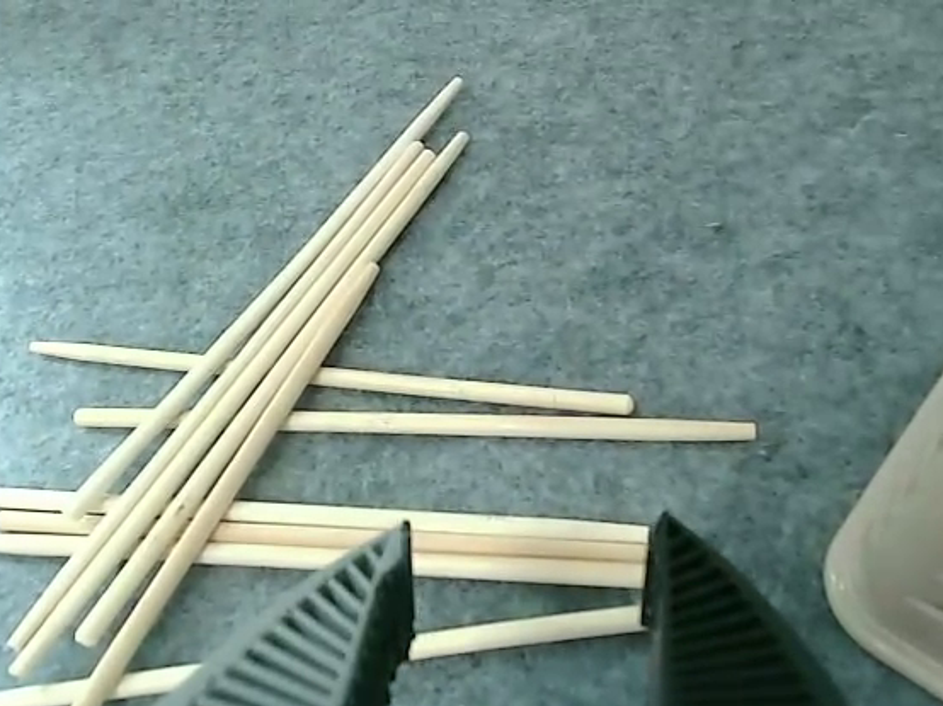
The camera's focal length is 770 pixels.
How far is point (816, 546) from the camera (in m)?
0.174
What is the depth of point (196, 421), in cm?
21.0
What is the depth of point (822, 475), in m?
0.183
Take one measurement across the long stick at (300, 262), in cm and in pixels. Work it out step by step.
True size ≈ 19.0 cm
Endpoints: (71, 515), (461, 85)
Apparent size = √((461 - 71)² + (515 - 85)²) = 581 px
